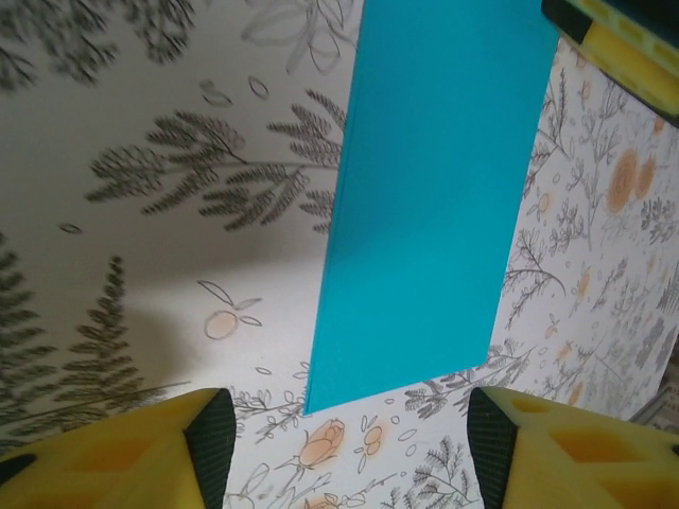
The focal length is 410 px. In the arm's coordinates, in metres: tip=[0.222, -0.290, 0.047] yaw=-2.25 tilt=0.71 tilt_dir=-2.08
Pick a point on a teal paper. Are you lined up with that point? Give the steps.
Teal paper: at (451, 73)
Spot straight below the gripper: (275, 346)
Offset right in the image: about 0.068 m
Offset up in the image: about 0.074 m
Image right, in the arm's axes = (cos(yaw), sin(yaw)) = (cos(-2.25), sin(-2.25)) = (-0.628, -0.778)
Image up, in the arm's axes = (-sin(yaw), cos(yaw)) = (0.778, -0.628)
Move = offset right * image right + offset up * image up = 0.068 * (-0.628, -0.778) + 0.074 * (0.778, -0.628) = (0.015, -0.099) m
Target = tip + move = (0.222, -0.290) + (0.015, -0.099) = (0.237, -0.389) m
Distance to move = sqrt(0.015^2 + (-0.099)^2) = 0.100 m
Lined up (within 0.02 m)? 0.100 >= 0.02, so no
